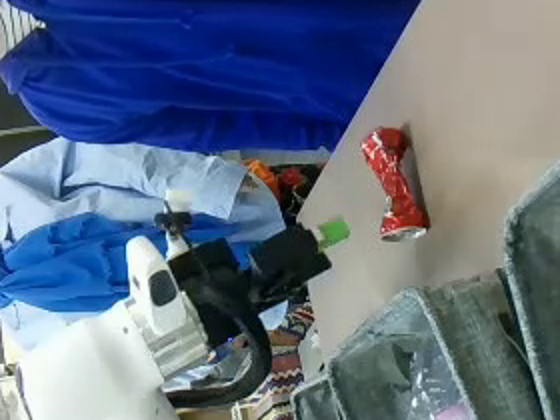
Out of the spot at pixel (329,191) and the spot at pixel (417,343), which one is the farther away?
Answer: The spot at pixel (329,191)
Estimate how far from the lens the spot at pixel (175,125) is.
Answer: 40.2 in
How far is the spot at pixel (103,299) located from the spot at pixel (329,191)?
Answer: 20.4 in
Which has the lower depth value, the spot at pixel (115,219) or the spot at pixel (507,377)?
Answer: The spot at pixel (507,377)
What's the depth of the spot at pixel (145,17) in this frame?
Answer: 33.6 in
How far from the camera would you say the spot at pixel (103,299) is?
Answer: 53.3 in
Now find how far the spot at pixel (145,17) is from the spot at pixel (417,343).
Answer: 20.0 in
